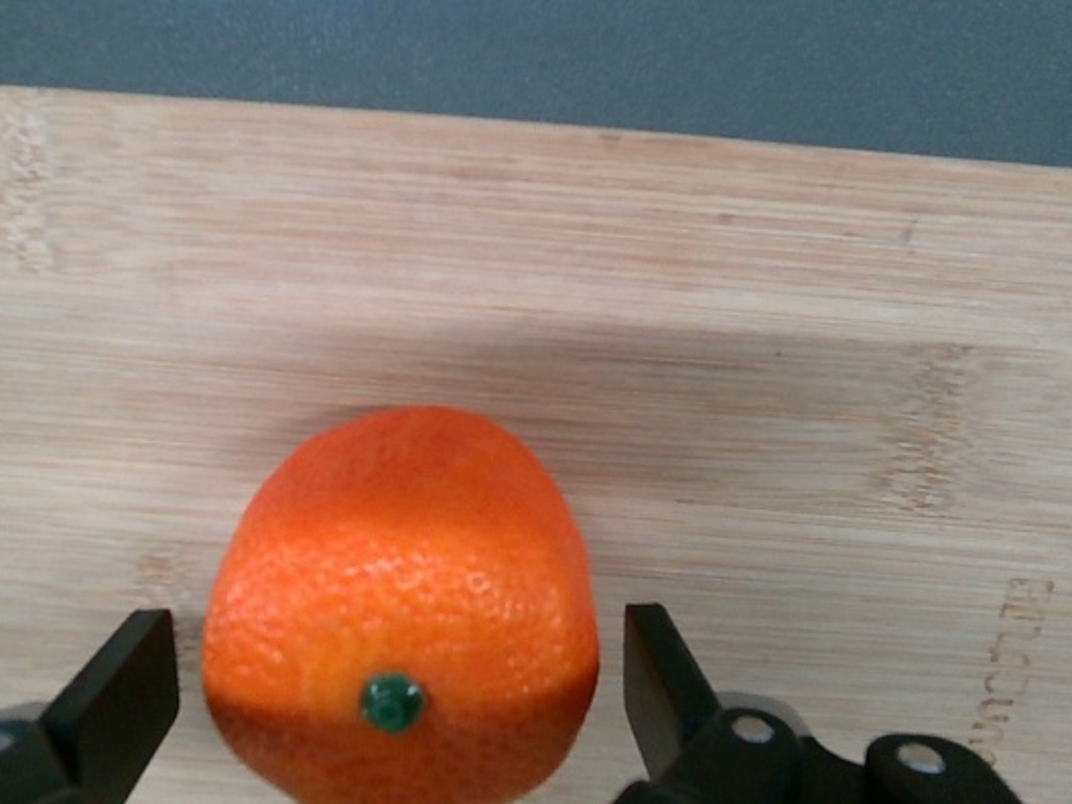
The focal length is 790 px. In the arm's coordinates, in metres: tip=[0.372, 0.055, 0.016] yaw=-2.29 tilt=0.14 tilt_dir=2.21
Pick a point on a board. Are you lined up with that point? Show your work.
Board: at (405, 271)
Spot straight below the gripper: (403, 659)
Offset right in the image ≈ 0.003 m
Offset up in the image ≈ 0.081 m
Image right, in the arm's axes = (cos(yaw), sin(yaw)) = (cos(-2.29), sin(-2.29)) = (-0.659, -0.752)
Image up, in the arm's axes = (-sin(yaw), cos(yaw)) = (0.752, -0.659)
Move = offset right × image right + offset up × image up = 0.003 × (-0.659, -0.752) + 0.081 × (0.752, -0.659) = (0.059, -0.056) m
New position = tip + move = (0.372, 0.055) + (0.059, -0.056) = (0.431, -0.001) m
Distance to move = √(0.059² + (-0.056)²) = 0.081 m
Lined up (within 0.02 m)? 0.081 ≥ 0.02, so no
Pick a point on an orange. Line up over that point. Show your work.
Orange: at (400, 618)
Spot straight below the gripper: (403, 659)
Offset right in the image ≈ 0.005 m
Offset up in the image ≈ 0.037 m
Image right, in the arm's axes = (cos(yaw), sin(yaw)) = (cos(-2.29), sin(-2.29)) = (-0.659, -0.752)
Image up, in the arm's axes = (-sin(yaw), cos(yaw)) = (0.752, -0.659)
Move = offset right × image right + offset up × image up = 0.005 × (-0.659, -0.752) + 0.037 × (0.752, -0.659) = (0.025, -0.028) m
New position = tip + move = (0.372, 0.055) + (0.025, -0.028) = (0.397, 0.027) m
Distance to move = √(0.025² + (-0.028)²) = 0.038 m
Lined up before moving (within 0.02 m)? 0.038 ≥ 0.02, so no
